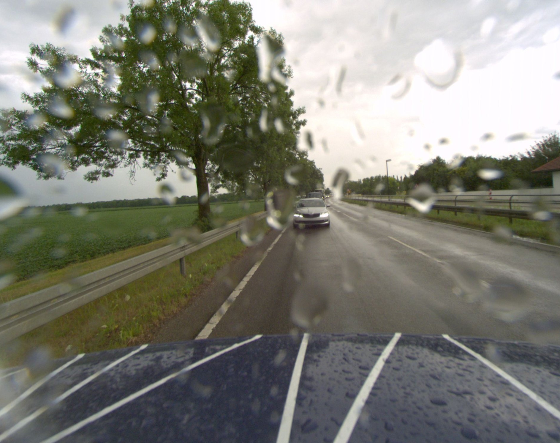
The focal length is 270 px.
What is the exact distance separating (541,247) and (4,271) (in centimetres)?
1979

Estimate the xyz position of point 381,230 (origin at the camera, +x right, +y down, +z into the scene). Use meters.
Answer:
(4.62, 0.40, 11.73)

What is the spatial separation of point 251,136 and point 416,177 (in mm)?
40259

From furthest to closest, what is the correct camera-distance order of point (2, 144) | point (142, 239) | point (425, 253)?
point (142, 239) > point (2, 144) > point (425, 253)

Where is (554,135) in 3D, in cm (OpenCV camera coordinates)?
(2941, -910, 2519)

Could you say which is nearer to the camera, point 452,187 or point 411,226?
point 411,226

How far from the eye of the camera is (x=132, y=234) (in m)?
24.4

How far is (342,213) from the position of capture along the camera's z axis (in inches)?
894

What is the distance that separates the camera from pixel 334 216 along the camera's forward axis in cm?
1999

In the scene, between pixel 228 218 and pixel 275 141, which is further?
pixel 228 218

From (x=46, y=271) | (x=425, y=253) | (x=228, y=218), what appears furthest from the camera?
(x=228, y=218)

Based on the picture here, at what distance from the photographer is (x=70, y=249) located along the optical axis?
17.8m

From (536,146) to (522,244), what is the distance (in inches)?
1183

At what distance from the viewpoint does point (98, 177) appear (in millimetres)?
15137

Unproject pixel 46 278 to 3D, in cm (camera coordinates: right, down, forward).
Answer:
(-878, 209, 1155)

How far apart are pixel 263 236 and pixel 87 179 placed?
1028 centimetres

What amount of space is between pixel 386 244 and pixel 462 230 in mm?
4515

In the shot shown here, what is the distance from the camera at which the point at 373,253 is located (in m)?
7.21

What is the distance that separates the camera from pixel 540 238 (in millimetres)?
7570

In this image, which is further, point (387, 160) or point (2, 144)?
point (387, 160)

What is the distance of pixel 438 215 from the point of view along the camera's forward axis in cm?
1571

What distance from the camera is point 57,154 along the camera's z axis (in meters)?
12.7

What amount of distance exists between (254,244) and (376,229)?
18.9ft
